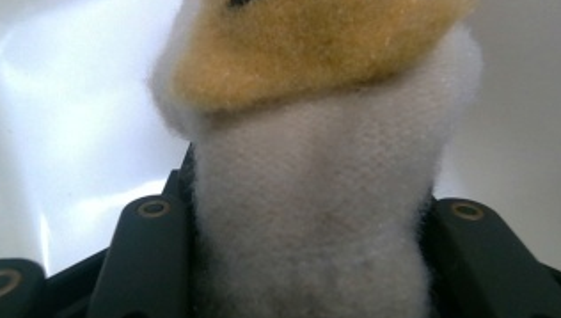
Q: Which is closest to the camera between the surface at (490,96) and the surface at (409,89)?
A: The closer one is the surface at (409,89).
